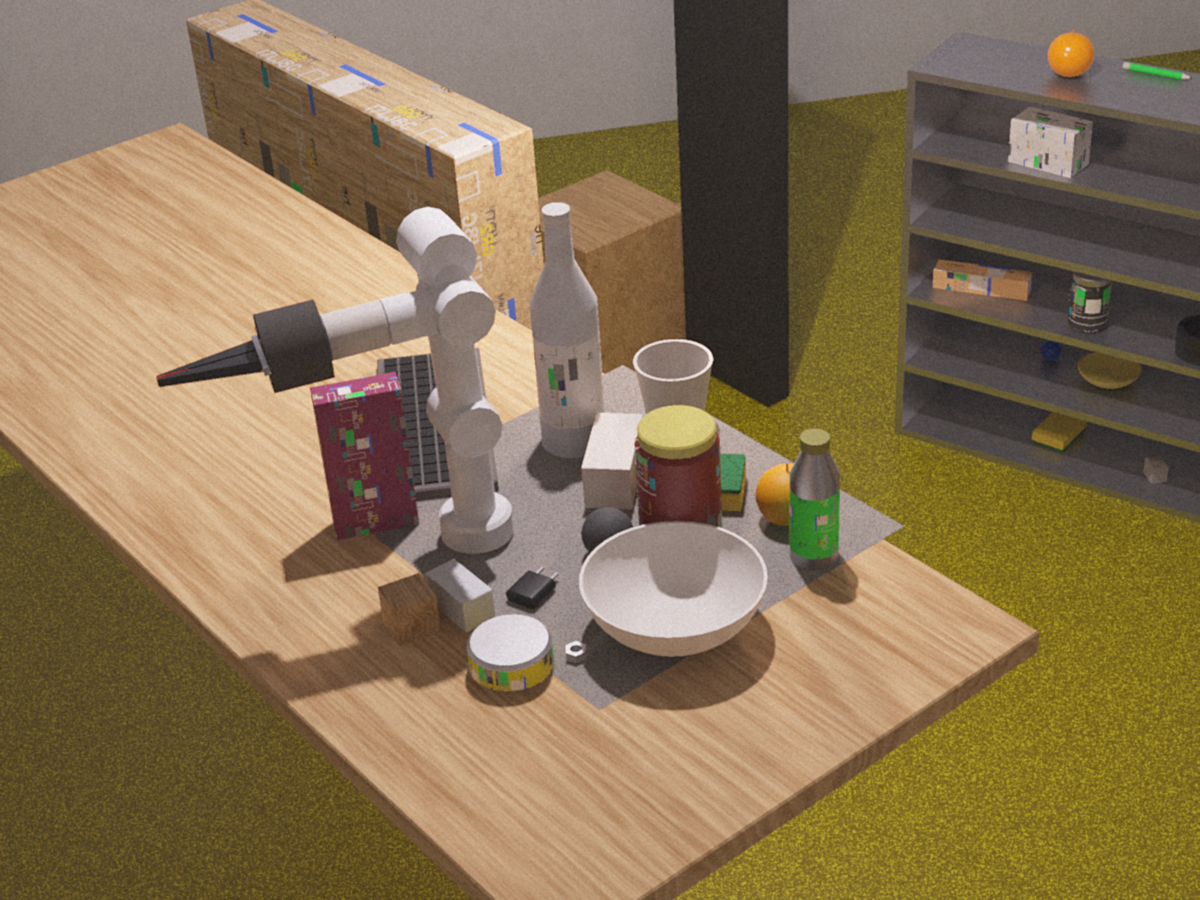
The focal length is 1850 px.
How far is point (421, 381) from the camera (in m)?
2.272
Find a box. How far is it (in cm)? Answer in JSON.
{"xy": [611, 462], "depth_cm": 203.5}
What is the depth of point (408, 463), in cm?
200.7
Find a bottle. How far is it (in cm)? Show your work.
Position in the image: (814, 503)
Opposite edges: (789, 499), (839, 499)
Span in the image = 839 - 789 = 50 px
Physical span ~ 5.1 cm
Depth = focal length * physical span / span in the image = 1850 * 5.1 / 50 = 188.7 cm
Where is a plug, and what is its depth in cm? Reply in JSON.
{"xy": [531, 589], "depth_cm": 192.1}
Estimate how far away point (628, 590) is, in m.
1.911
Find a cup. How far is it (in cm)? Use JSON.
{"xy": [673, 374], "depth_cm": 219.8}
